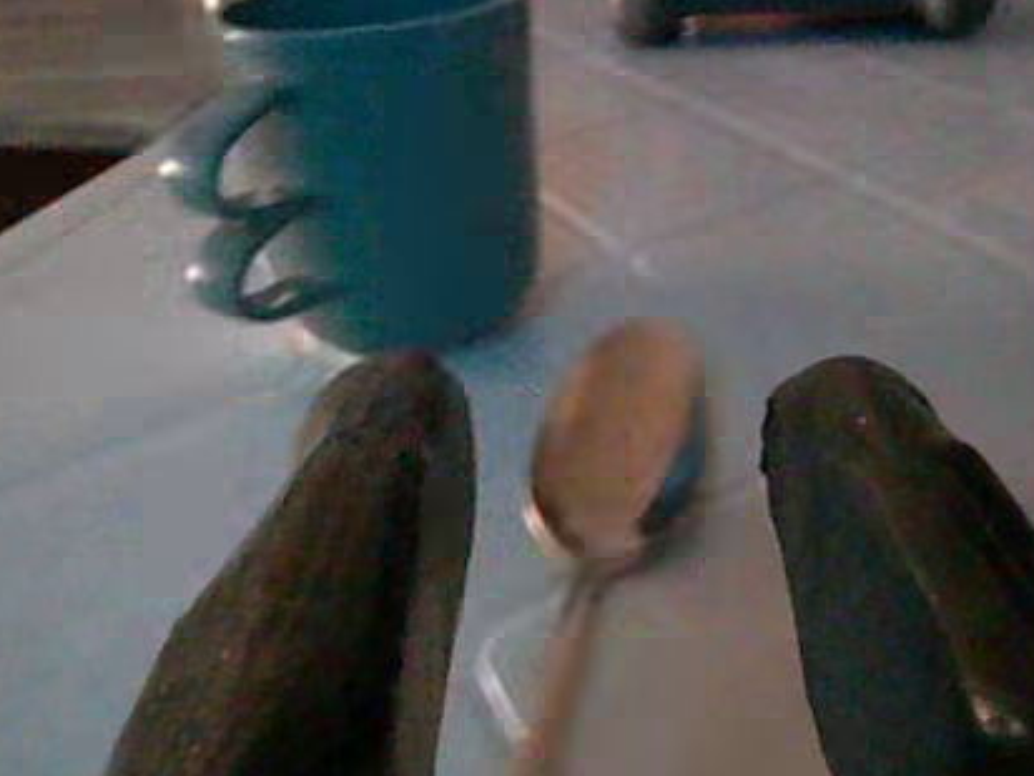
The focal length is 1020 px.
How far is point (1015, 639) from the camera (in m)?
0.06
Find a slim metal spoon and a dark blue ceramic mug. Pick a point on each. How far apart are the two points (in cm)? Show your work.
Slim metal spoon: at (596, 511), depth: about 20.1 cm
Dark blue ceramic mug: at (382, 159), depth: about 23.0 cm
Difference across the image: about 8.9 cm
Depth difference = 23.0 - 20.1 = 2.9 cm
Distance = sqrt(difference across the image^2 + depth difference^2) = sqrt(8.9^2 + 2.9^2) = 9.4 cm
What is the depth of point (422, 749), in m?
0.07
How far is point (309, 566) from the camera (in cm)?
6.5
